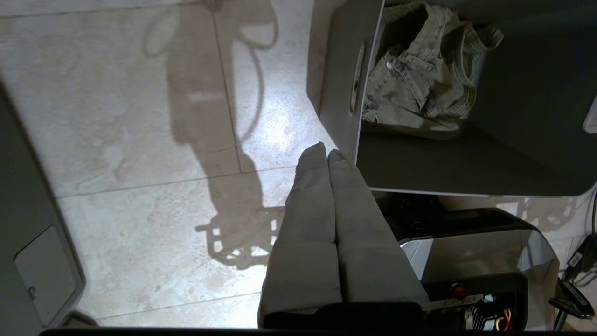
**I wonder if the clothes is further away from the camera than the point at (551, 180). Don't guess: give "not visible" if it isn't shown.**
yes

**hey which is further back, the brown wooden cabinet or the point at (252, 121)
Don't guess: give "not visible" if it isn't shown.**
not visible

